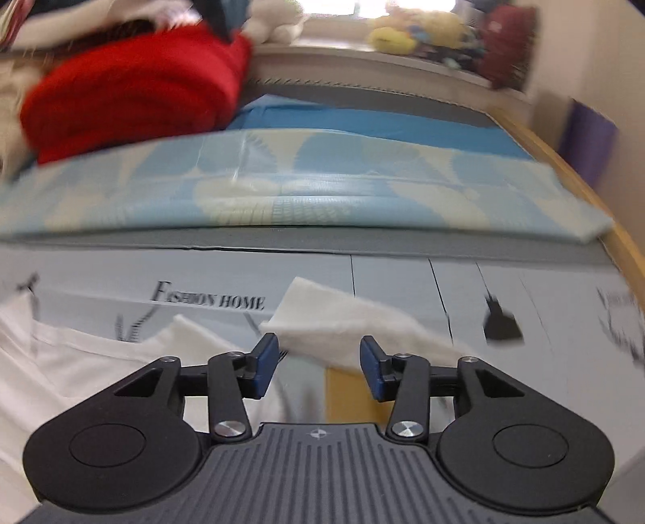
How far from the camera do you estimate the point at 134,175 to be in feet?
1.459

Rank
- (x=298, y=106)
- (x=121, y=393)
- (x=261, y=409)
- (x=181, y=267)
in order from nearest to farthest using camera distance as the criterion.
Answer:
(x=121, y=393), (x=261, y=409), (x=181, y=267), (x=298, y=106)

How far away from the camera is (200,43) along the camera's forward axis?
0.473 metres

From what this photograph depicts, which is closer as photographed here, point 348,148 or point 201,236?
point 201,236

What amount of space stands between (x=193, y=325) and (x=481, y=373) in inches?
9.21

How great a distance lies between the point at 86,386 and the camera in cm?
20.8

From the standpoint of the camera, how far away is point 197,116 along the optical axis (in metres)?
0.495

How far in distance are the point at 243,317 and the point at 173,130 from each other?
0.464 metres

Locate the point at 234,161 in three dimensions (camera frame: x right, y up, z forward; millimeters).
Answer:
(-143, 184, 467)

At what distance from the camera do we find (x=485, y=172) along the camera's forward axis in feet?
1.691

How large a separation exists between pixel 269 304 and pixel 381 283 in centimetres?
12.1

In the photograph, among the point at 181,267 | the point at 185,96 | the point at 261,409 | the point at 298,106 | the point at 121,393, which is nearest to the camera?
the point at 121,393

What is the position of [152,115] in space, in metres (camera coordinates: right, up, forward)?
(-0.335, 0.312, 0.479)

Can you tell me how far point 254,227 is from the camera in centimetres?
37.2

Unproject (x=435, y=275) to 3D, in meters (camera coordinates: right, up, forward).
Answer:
(0.133, -0.004, 0.332)

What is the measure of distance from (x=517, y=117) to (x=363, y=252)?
103.7 centimetres

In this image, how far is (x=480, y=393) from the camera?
66 millimetres

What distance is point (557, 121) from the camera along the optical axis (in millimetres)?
743

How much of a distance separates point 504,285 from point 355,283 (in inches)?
7.53

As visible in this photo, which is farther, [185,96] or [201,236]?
[185,96]

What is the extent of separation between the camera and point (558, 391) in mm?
226

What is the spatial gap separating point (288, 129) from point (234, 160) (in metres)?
0.130
